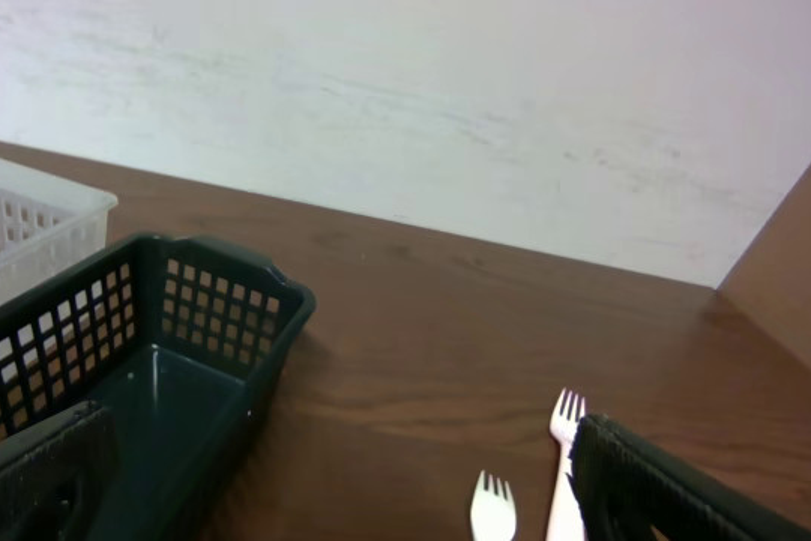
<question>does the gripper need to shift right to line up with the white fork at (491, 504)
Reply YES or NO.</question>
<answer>YES.</answer>
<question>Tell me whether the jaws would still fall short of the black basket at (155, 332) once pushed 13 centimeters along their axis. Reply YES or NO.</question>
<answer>YES.</answer>
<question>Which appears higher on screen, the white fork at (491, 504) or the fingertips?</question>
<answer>The fingertips.</answer>
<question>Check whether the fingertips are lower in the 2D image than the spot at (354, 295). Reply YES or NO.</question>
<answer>YES.</answer>
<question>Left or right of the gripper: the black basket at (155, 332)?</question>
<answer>left</answer>
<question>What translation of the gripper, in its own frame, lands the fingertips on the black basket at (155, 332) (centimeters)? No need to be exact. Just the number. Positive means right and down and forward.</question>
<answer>(-13, 11, 22)</answer>
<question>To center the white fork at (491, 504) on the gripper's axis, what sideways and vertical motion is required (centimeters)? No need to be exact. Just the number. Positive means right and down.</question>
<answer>(9, 18)</answer>
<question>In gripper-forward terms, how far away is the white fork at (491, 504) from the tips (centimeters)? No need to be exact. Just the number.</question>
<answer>14</answer>
